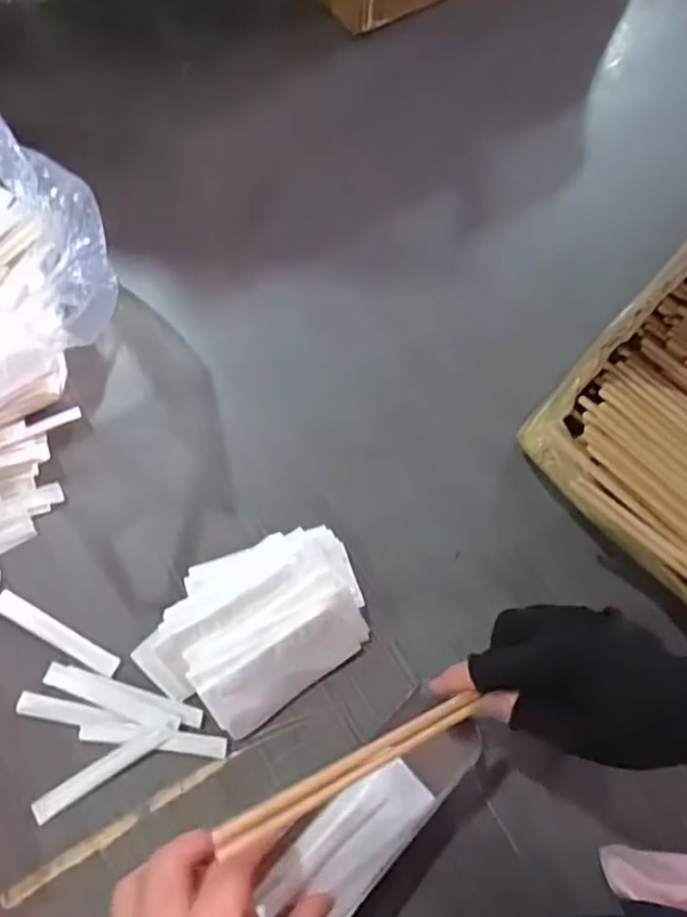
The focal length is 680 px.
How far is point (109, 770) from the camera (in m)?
0.411
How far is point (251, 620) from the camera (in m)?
0.413
